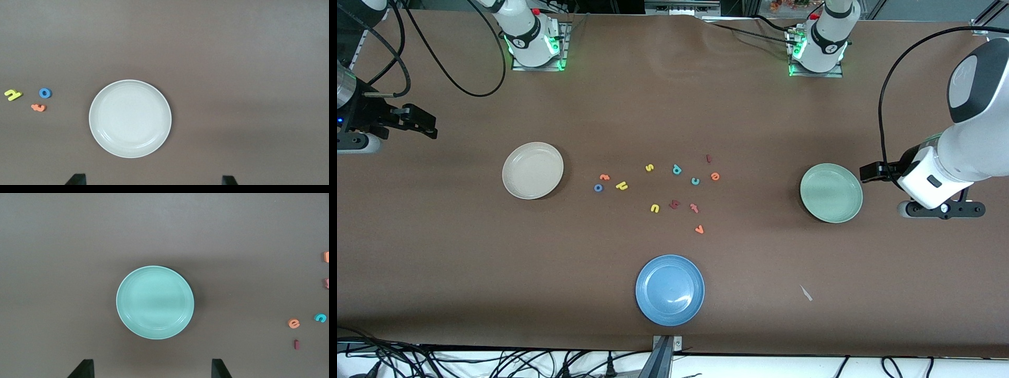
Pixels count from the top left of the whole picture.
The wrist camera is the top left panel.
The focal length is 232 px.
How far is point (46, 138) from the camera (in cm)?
58.5
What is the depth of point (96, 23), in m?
0.53
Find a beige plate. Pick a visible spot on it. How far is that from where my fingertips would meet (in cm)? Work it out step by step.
Where the fingertips would meet: at (156, 180), depth ≈ 16.4 cm
Beige plate: at (130, 119), depth ≈ 57.7 cm
Forward = object depth − fingertip depth = 57.7 − 16.4 = 41.3 cm
Right of the fingertips ≈ -9.0 cm
Down from the fingertips ≈ -0.3 cm
Straight-line distance = √(forward² + right² + down²) = √(41.3² + (-9.0)² + (-0.3)²) = 42.3 cm
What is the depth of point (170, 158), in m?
0.61
